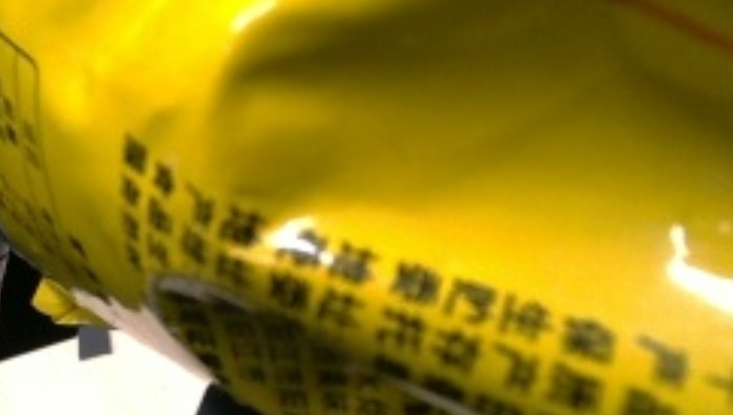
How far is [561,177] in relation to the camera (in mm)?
55

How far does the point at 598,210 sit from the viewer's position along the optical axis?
55mm

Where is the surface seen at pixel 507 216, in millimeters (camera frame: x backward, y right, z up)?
(-55, 11, -1)

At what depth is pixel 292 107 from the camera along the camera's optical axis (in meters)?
0.051

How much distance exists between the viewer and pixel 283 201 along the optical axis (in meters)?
0.054

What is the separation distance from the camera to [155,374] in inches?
14.68

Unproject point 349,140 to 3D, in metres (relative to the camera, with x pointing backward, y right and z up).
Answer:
(-0.053, -0.001, 0.005)

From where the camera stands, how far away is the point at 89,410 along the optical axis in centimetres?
34.3

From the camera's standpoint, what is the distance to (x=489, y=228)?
0.055 m

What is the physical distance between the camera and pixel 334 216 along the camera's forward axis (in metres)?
0.054

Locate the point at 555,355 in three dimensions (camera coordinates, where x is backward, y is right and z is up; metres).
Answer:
(-0.051, 0.014, -0.011)

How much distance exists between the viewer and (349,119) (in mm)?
52
